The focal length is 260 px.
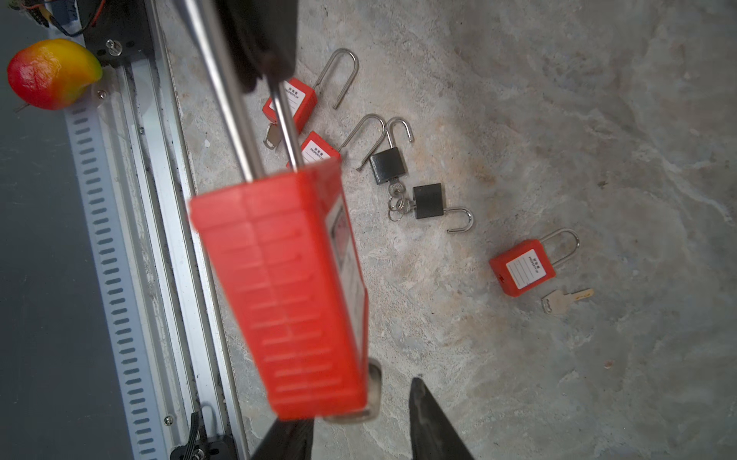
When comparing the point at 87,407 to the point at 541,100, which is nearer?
the point at 541,100

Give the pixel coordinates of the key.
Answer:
[370, 393]

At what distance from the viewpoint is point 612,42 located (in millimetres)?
267

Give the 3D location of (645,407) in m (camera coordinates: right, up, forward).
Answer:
(0.305, -0.156, 0.271)

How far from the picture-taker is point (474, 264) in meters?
0.280

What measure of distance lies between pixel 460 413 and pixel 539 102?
32.2 cm

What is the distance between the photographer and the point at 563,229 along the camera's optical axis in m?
0.270

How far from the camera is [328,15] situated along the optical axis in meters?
0.285

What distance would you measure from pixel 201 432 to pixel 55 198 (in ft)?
1.008

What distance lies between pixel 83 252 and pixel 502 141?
1.594 ft

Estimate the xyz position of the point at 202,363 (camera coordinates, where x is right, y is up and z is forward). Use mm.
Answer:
(-176, -126, 299)

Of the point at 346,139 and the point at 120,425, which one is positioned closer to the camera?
the point at 346,139

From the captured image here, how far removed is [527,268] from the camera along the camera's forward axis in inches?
10.09

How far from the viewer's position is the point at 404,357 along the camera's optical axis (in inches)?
11.25

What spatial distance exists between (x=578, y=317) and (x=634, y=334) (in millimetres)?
58

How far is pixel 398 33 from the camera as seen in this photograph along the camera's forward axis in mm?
280

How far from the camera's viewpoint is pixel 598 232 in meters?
0.271
